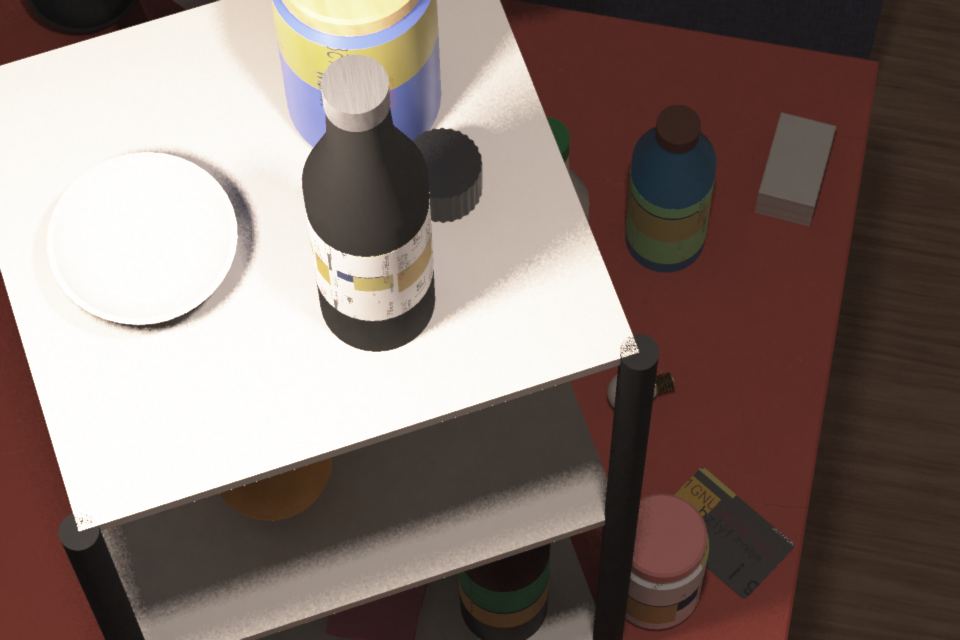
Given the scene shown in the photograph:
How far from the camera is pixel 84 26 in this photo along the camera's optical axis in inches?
81.23

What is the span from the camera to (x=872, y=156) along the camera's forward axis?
2.950 metres

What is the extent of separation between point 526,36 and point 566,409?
0.479m

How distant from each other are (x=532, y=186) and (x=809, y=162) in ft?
1.869

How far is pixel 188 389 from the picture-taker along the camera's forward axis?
4.619ft

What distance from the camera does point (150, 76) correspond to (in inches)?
58.33

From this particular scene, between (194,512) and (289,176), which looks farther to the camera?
(194,512)

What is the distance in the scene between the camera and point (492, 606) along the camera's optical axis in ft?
5.866

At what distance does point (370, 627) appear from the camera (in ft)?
6.105

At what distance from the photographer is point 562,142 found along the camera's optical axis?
1.768 metres

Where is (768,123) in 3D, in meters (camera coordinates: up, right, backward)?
(0.145, 0.213, -2.033)

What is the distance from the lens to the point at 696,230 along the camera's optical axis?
1.935 meters

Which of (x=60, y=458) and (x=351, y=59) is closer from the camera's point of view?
(x=351, y=59)

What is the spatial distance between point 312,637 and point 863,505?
105.2 centimetres

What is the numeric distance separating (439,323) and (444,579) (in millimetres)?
494

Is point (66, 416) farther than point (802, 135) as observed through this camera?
No

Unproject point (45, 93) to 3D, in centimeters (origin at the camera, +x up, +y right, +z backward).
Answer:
(12.2, -23.3, -147.8)
